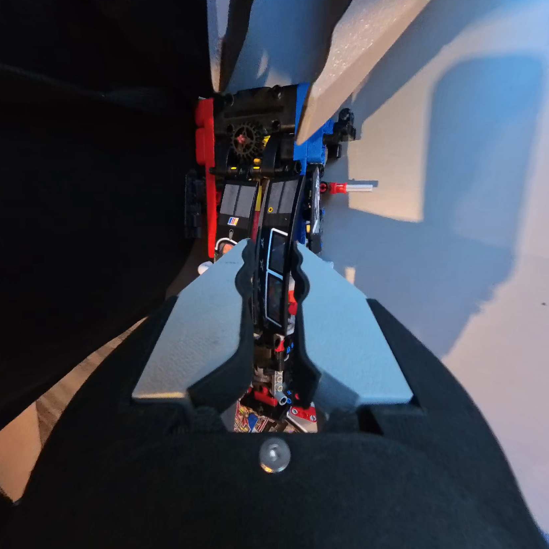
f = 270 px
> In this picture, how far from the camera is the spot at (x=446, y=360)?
Roughly 7.3 inches.
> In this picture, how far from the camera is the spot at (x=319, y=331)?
Roughly 3.2 inches.
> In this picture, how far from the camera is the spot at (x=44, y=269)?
Roughly 4.6 inches.
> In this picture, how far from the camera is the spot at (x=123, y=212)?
Roughly 5.7 inches.
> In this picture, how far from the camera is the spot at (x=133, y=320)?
Roughly 8.7 inches.
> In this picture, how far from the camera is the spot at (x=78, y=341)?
Roughly 6.1 inches.
